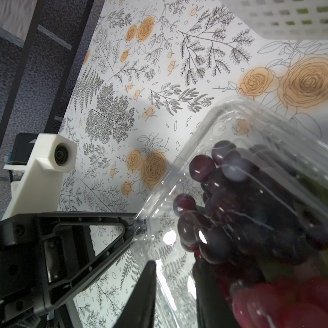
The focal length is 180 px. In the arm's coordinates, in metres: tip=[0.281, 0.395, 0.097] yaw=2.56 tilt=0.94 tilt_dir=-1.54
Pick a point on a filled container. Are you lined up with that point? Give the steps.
Filled container: pixel (235, 121)
Spot straight below the gripper: (174, 270)
Error right in the picture ≈ 0.012 m
Error up in the picture ≈ 0.108 m
Picture right, in the arm's axes = (cos(yaw), sin(yaw)) = (cos(2.56), sin(2.56)) = (-0.836, 0.549)
Picture up, in the arm's axes = (-sin(yaw), cos(yaw)) = (-0.549, -0.836)
Move = error right * picture right + error up * picture up = 0.012 * (-0.836, 0.549) + 0.108 * (-0.549, -0.836) = (-0.069, -0.084) m
New position = tip + move = (0.281, 0.395) + (-0.069, -0.084) = (0.212, 0.311) m
Distance to move = sqrt((-0.069)^2 + (-0.084)^2) = 0.109 m
Lined up (within 0.02 m)? 0.109 >= 0.02, so no
